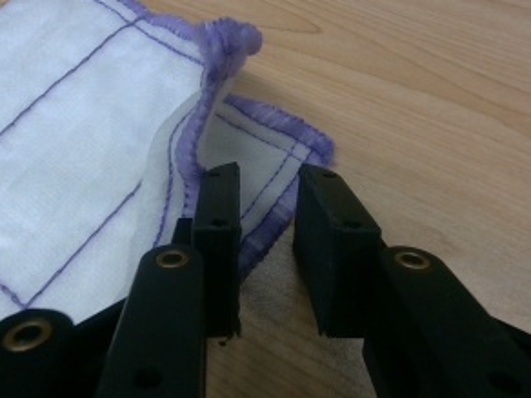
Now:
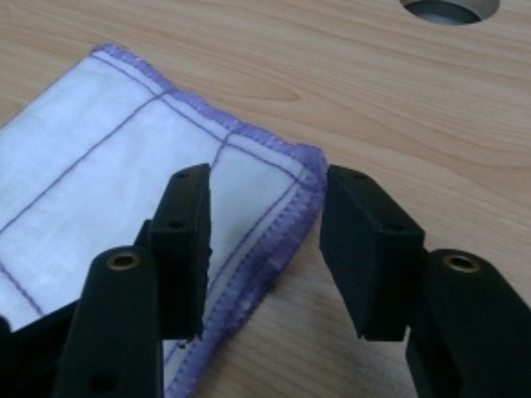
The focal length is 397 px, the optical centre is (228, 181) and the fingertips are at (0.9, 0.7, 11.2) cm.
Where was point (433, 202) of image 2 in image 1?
[477, 155]
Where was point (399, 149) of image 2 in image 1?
[438, 94]
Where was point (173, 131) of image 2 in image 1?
[152, 63]
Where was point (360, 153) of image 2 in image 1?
[393, 96]
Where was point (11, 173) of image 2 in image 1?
out of view
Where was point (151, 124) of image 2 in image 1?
[125, 55]
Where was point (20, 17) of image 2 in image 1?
out of view
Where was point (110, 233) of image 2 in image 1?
[79, 184]
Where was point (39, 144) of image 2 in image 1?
out of view
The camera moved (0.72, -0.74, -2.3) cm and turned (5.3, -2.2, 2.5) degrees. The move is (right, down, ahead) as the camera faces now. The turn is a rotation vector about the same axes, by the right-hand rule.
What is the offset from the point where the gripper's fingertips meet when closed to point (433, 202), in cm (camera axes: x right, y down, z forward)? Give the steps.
Match in image 1: (477, 155)
Lens distortion: small
With the camera's turn undone = (477, 155) rotated by (-5.3, 2.2, -2.5) degrees = (497, 180)
Parallax in x = 497 - 433 = 64 px
Pixels from centre = 497 - 228 = 269 px
Depth = (focal length · move right - pixels from centre · move ahead) / parallax = (397 · 0.72 - 269 · (-2.3)) / 64 = (285.84 - (-618.7)) / 64 = 904.54 / 64 = 14.1 cm
Right of the camera = (x - centre x) · depth / focal length = (433 - 228) · 14.1 / 397 = 7.3 cm
Down from the camera = (y - centre y) · depth / focal length = (202 - 181) · 14.1 / 397 = 0.7 cm
Offset = (right, down, depth) - fingertips = (7.3, 0.7, 14.1) - (0.9, 0.7, 11.2) = (6.4, 0.0, 2.9) cm
Would closing now pinch that exact spot? no
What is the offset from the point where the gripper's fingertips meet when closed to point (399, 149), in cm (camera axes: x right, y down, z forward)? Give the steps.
Match in image 1: (438, 94)
Lens distortion: small
With the camera's turn undone = (438, 94) rotated by (-5.3, 2.2, -2.5) degrees = (451, 121)
Parallax in x = 451 - 399 = 52 px
Pixels from centre = 451 - 228 = 223 px
Depth = (focal length · move right - pixels from centre · move ahead) / parallax = (397 · 0.72 - 223 · (-2.3)) / 52 = (285.84 - (-512.9)) / 52 = 798.74 / 52 = 15.4 cm
Right of the camera = (x - centre x) · depth / focal length = (399 - 228) · 15.4 / 397 = 6.6 cm
Down from the camera = (y - centre y) · depth / focal length = (149 - 181) · 15.4 / 397 = -1.2 cm
Offset = (right, down, depth) - fingertips = (6.6, -1.2, 15.4) - (0.9, 0.7, 11.2) = (5.7, -1.9, 4.2) cm
Would closing now pinch that exact spot? no
